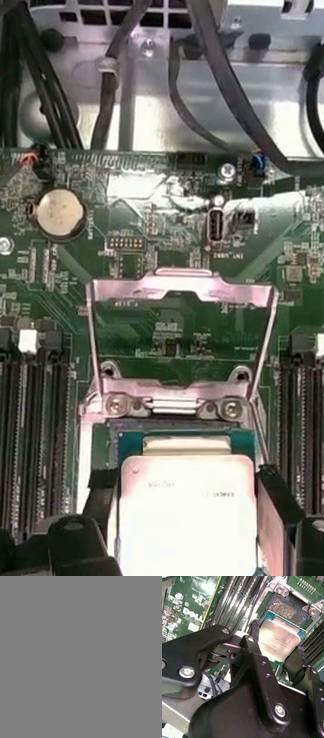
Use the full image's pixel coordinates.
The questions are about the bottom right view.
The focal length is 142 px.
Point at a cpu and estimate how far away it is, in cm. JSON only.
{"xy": [279, 638], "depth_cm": 14.3}
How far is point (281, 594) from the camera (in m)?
0.157
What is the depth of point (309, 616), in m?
0.169
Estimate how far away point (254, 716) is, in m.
0.061
